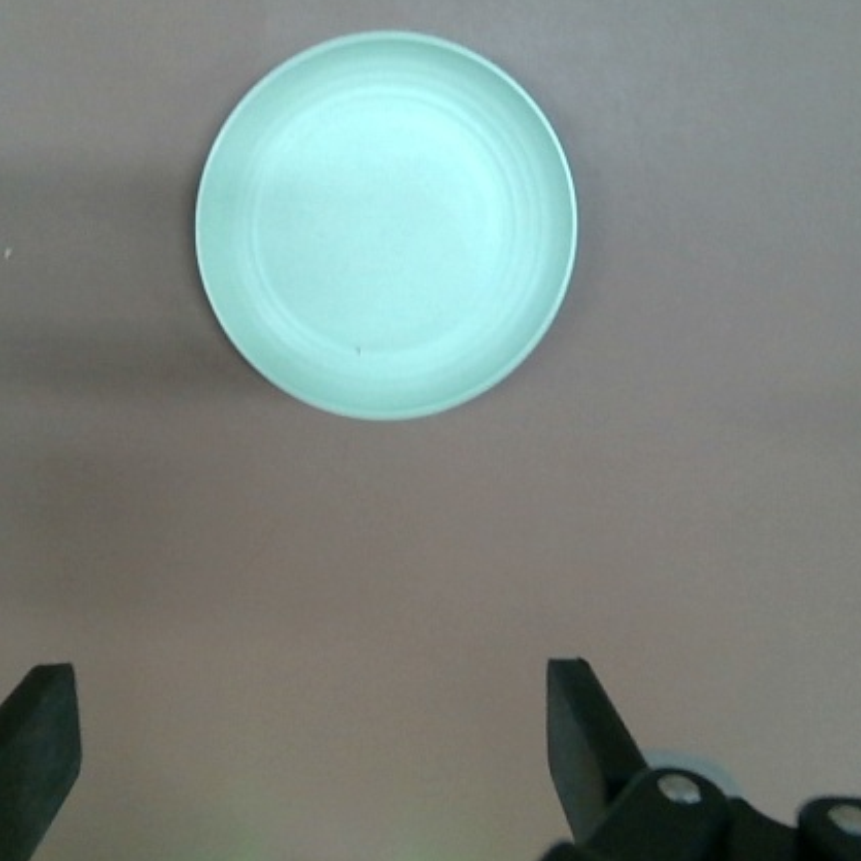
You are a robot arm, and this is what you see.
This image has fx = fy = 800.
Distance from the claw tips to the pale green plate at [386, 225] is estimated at 35.8 cm.
